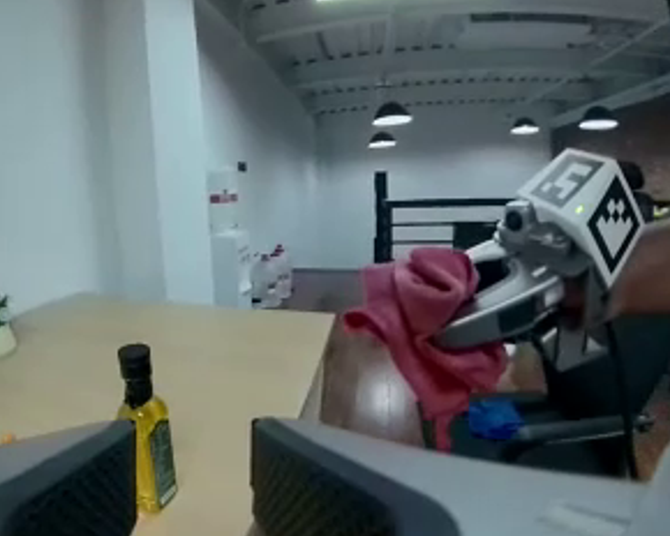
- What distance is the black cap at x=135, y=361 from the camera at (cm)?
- I'd say 29.9 centimeters.
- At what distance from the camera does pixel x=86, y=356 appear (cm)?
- The camera is 64.3 centimeters from pixel x=86, y=356.
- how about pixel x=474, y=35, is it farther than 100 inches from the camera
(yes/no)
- yes
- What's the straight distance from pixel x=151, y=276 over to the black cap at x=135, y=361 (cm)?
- Around 124.4 centimeters, point to point.
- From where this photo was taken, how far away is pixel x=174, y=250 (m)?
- 1.459 meters, roughly.
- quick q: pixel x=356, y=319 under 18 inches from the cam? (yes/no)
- yes
